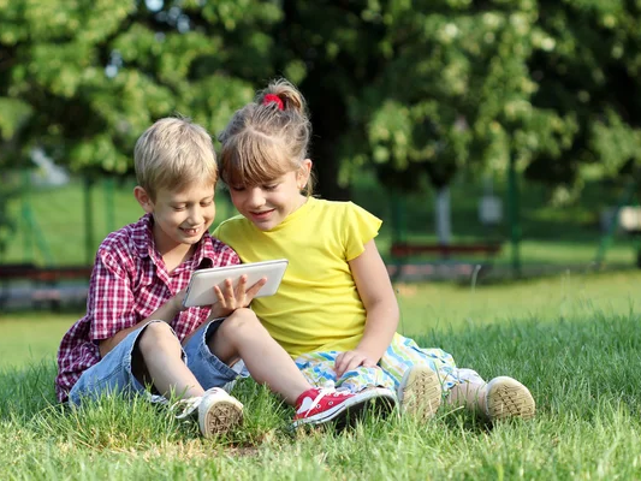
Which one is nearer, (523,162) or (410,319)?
(410,319)

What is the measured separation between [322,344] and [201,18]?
11.6 m

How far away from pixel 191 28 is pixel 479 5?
4228mm

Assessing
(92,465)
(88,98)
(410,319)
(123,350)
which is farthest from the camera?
(88,98)

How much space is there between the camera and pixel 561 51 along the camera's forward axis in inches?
589

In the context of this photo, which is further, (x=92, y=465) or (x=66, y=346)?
(x=66, y=346)

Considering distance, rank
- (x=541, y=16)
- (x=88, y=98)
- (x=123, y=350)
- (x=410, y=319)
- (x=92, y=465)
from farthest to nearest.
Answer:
(x=541, y=16) > (x=88, y=98) > (x=410, y=319) > (x=123, y=350) > (x=92, y=465)

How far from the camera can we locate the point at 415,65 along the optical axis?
555 inches

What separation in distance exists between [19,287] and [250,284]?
70.3ft

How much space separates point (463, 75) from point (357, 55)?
1600 mm

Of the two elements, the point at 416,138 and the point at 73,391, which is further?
the point at 416,138

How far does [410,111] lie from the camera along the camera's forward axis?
1451 cm

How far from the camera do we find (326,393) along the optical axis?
339 cm

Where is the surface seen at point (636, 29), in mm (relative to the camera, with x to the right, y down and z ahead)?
(4818, -3215, 15268)

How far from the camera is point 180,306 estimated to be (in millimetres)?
3611

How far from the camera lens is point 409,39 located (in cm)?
1441

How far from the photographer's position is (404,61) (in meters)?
14.2

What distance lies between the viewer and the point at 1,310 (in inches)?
689

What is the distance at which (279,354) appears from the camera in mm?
3564

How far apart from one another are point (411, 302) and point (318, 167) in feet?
9.63

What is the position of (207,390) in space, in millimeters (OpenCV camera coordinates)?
(-406, 537, 3588)

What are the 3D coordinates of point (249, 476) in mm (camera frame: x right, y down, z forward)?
(-192, 640, 2710)

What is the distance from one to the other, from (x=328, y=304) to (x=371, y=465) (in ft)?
3.87
